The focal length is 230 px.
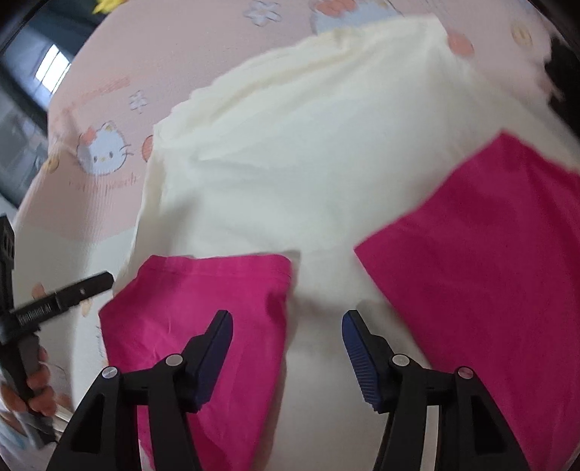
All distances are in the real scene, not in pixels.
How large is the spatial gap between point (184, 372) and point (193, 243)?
163 millimetres

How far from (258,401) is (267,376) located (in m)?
0.019

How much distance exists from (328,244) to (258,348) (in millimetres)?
85

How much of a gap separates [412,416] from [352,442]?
90 mm

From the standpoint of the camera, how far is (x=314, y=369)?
0.126 metres

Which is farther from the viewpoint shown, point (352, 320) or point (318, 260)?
point (318, 260)

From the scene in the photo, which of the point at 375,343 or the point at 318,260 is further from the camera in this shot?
the point at 318,260

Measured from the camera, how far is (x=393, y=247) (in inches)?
5.19

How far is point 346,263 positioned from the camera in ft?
0.490

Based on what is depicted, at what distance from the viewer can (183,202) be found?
247 millimetres

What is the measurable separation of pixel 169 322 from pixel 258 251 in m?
0.095

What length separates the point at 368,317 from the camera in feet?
0.408

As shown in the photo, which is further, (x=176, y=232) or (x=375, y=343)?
(x=176, y=232)

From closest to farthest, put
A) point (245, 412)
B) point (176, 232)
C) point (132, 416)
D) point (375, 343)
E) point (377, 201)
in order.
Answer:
point (132, 416) → point (375, 343) → point (245, 412) → point (377, 201) → point (176, 232)

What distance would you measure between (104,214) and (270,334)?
45.8 centimetres

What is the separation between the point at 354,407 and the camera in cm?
10.4

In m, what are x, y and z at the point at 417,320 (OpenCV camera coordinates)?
(0.071, 0.046, 0.109)

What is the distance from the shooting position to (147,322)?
0.538ft

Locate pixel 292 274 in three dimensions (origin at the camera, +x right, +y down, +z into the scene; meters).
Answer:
(0.002, 0.027, 0.160)

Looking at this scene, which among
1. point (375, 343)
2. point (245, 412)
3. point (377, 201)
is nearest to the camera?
point (375, 343)

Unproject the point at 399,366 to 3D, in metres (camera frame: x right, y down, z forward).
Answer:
(0.038, 0.044, 0.064)

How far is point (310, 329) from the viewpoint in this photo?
13.9 centimetres

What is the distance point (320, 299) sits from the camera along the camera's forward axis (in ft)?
0.478
